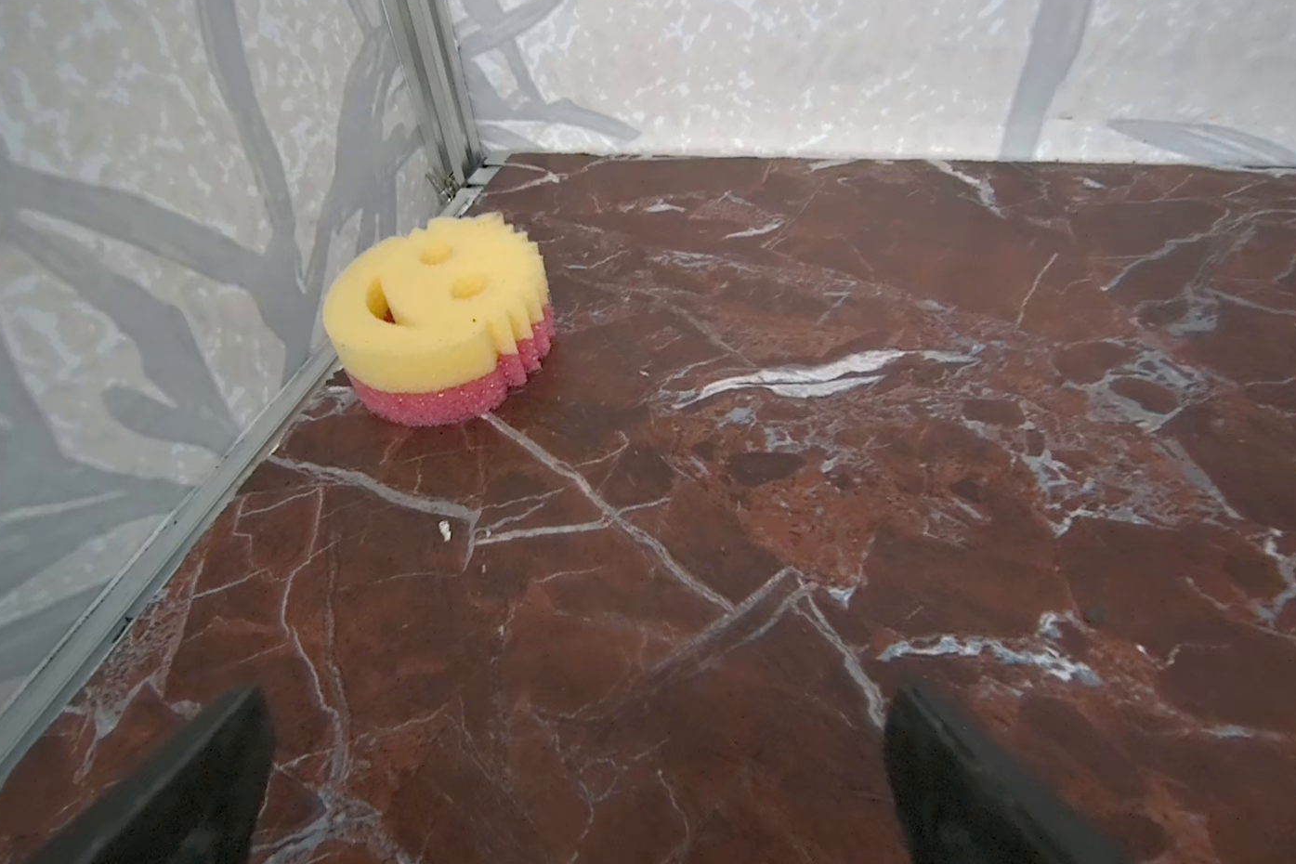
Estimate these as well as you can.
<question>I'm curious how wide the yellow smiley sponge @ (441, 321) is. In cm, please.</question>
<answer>Roughly 9.4 cm.</answer>
